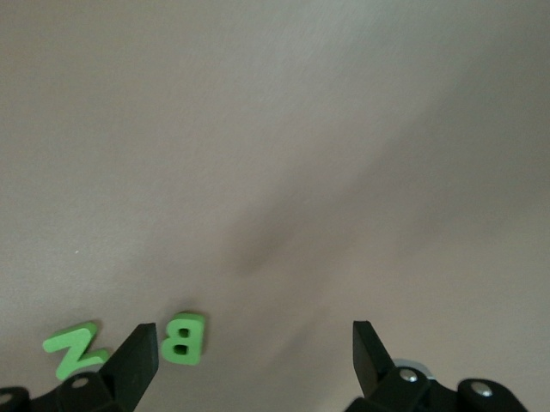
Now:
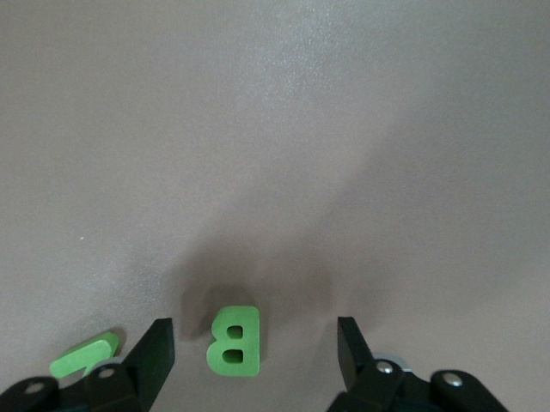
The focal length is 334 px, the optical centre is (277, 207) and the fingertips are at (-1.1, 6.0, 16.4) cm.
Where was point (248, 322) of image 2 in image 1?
[195, 326]
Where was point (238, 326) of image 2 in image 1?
[186, 329]
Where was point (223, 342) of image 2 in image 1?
[174, 338]
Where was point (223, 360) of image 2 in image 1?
[172, 352]
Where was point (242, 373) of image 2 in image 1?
[186, 362]
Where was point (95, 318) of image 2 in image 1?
[81, 310]
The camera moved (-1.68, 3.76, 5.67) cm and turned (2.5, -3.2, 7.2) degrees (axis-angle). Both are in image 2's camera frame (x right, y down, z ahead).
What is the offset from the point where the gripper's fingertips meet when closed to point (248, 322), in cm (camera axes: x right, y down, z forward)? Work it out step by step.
Same point in image 1: (195, 326)
Lens distortion: small
Without the rotation = (195, 326) rotated by (-2.5, 3.2, -7.2) degrees = (230, 350)
Disparity in y = 350 − 322 = 28 px
Pixels from centre = 350 − 207 = 143 px
Depth = (focal length × move down − pixels from centre × move ahead) ÷ disparity = (334 × 3.76 − 143 × 5.67) ÷ 28 = (1255.84 − 810.81) ÷ 28 = 445.03 ÷ 28 = 15.9 cm
Right of the camera = (x − centre x) × depth ÷ focal length = (248 − 277) × 15.9 ÷ 334 = -1.4 cm
Down from the camera = (y − centre y) × depth ÷ focal length = (322 − 207) × 15.9 ÷ 334 = 5.5 cm
Offset = (right, down, depth) − fingertips = (-1.4, 5.5, 15.9) − (-1.1, 6.0, 16.4) = (-0.3, -0.5, -0.5) cm
Between the fingers? yes
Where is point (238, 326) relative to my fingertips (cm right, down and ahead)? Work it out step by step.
Same point in image 1: (186, 329)
Lens distortion: small
Without the rotation = (186, 329) rotated by (-2.5, 3.2, -7.2) degrees = (221, 354)
Disparity in y = 354 − 326 = 28 px
Pixels from centre = 354 − 207 = 147 px
Depth = (focal length × move down − pixels from centre × move ahead) ÷ disparity = (334 × 3.76 − 147 × 5.67) ÷ 28 = (1255.84 − 833.49) ÷ 28 = 422.35 ÷ 28 = 15.1 cm
Right of the camera = (x − centre x) × depth ÷ focal length = (238 − 277) × 15.1 ÷ 334 = -1.8 cm
Down from the camera = (y − centre y) × depth ÷ focal length = (326 − 207) × 15.1 ÷ 334 = 5.4 cm
Offset = (right, down, depth) − fingertips = (-1.8, 5.4, 15.1) − (-1.1, 6.0, 16.4) = (-0.7, -0.6, -1.3) cm
Between the fingers? yes
